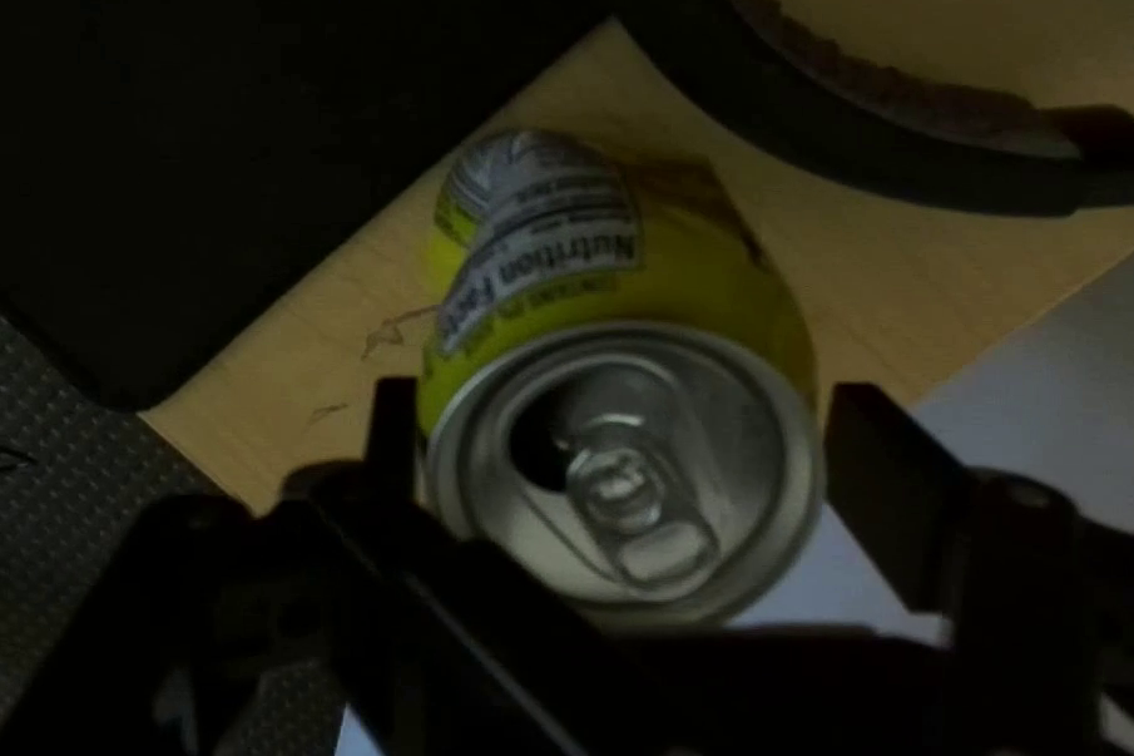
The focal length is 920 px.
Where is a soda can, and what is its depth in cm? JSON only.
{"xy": [625, 391], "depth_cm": 13.6}
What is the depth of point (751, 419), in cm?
13.5
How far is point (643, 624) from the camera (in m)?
0.144
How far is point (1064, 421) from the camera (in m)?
0.647
